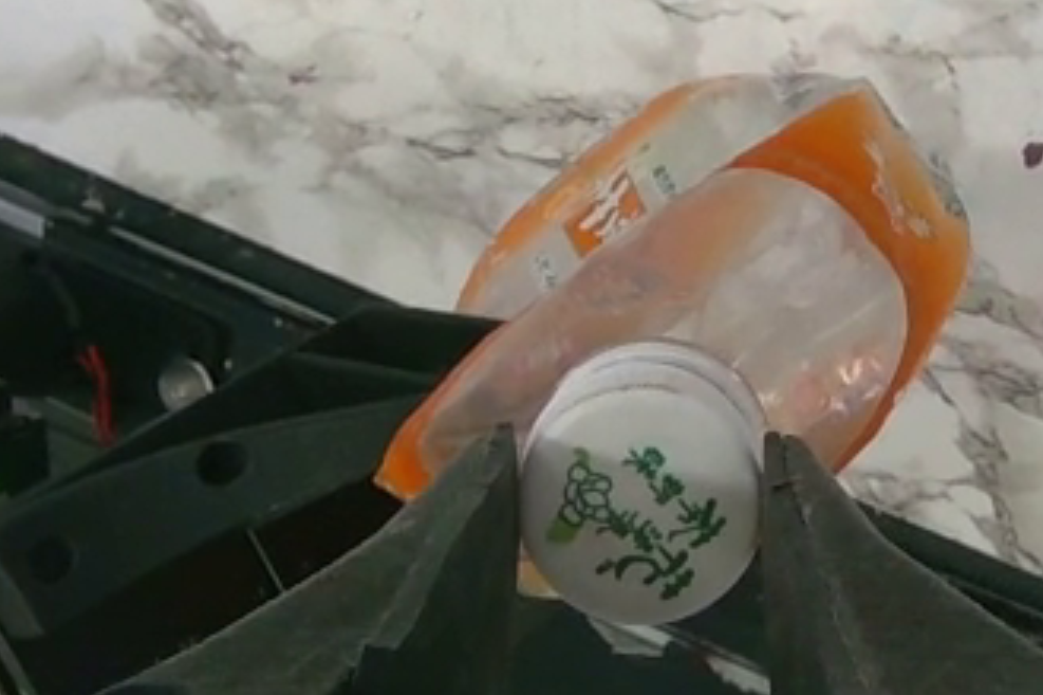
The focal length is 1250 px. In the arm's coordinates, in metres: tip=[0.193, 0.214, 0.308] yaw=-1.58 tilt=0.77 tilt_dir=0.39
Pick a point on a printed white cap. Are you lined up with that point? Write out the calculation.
Printed white cap: pixel (635, 531)
Where the gripper would land if it went straight down: (649, 467)
Error right in the image ~ 0.000 m
Error up in the image ~ -0.007 m
Image right, in the arm's axes = (cos(yaw), sin(yaw)) = (cos(-1.58), sin(-1.58)) = (-0.009, -1.000)
Image up, in the arm's axes = (-sin(yaw), cos(yaw)) = (1.000, -0.009)
Move = error right * image right + error up * image up = 0.000 * (-0.009, -1.000) + (-0.007) * (1.000, -0.009) = (-0.007, 0.000) m
Goal = tip + move = (0.193, 0.214) + (-0.007, 0.000) = (0.186, 0.214) m
Distance to move = sqrt((-0.007)**2 + 0.000**2) = 0.007 m
Lined up (within 0.02 m)? 0.007 < 0.02, so yes
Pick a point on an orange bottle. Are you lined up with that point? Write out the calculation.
Orange bottle: pixel (721, 280)
Where the gripper would land if it went straight down: (649, 467)
Error right in the image ~ -0.009 m (as if seen from straight overhead; perspective puts the point's pixel right of the landing spot)
Error up in the image ~ 0.014 m
Image right, in the arm's axes = (cos(yaw), sin(yaw)) = (cos(-1.58), sin(-1.58)) = (-0.009, -1.000)
Image up, in the arm's axes = (-sin(yaw), cos(yaw)) = (1.000, -0.009)
Move = error right * image right + error up * image up = -0.009 * (-0.009, -1.000) + 0.014 * (1.000, -0.009) = (0.014, 0.009) m
Goal = tip + move = (0.193, 0.214) + (0.014, 0.009) = (0.207, 0.223) m
Distance to move = sqrt(0.014**2 + 0.009**2) = 0.017 m
Lined up (within 0.02 m)? 0.017 < 0.02, so yes
